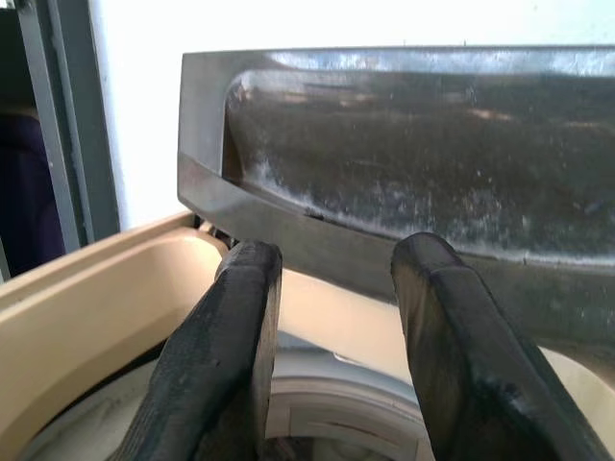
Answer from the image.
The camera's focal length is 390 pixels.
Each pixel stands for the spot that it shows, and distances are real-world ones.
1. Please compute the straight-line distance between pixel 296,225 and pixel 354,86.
4.4 inches.
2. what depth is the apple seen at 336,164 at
I can't tell, because I don't see any apple.
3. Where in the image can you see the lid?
433,162
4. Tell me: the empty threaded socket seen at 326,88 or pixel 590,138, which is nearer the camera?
This image doesn't seem to have an empty threaded socket in it.
